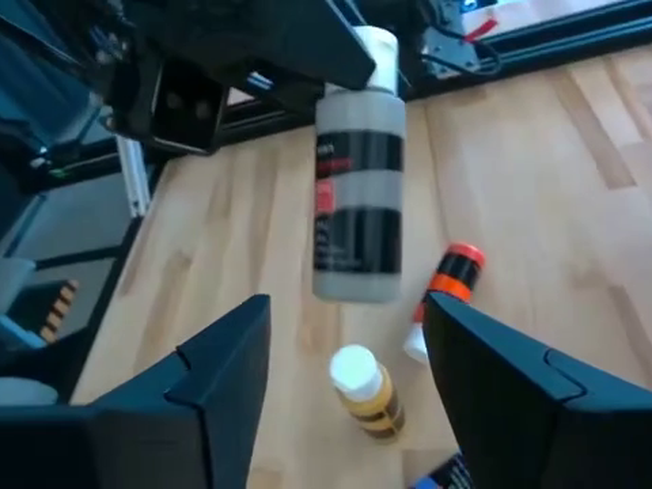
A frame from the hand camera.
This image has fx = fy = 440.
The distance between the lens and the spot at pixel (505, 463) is 8 centimetres.
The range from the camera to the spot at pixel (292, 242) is 47 centimetres.
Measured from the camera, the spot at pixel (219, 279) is 47 centimetres away.
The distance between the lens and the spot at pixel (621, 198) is 38 centimetres.
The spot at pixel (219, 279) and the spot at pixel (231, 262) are 2 centimetres apart.
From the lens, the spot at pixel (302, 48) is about 15 centimetres away.
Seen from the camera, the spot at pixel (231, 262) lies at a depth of 48 centimetres.
